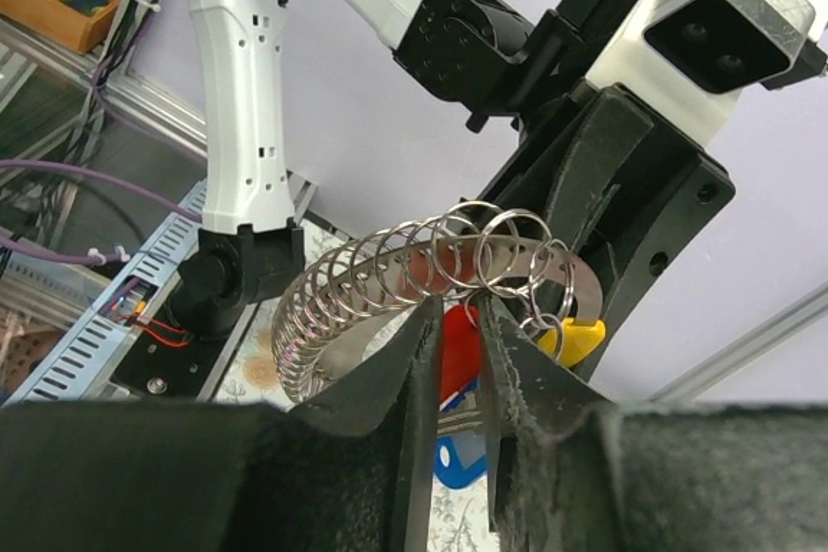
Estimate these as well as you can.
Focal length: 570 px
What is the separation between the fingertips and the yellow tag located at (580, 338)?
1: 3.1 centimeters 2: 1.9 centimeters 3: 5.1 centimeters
3: 5.1 centimeters
